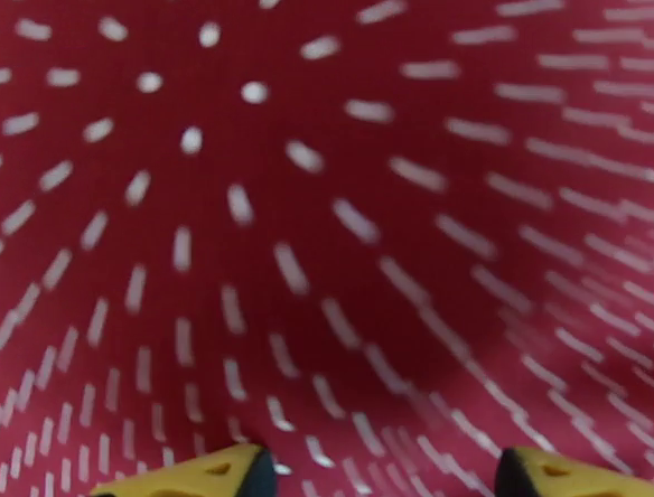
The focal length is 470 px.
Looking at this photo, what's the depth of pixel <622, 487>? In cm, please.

Looks like 6.2cm.

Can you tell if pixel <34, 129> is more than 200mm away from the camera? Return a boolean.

False

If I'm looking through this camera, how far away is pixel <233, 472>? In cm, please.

That's 7.8cm.

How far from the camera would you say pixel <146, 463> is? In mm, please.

Depth: 99mm.

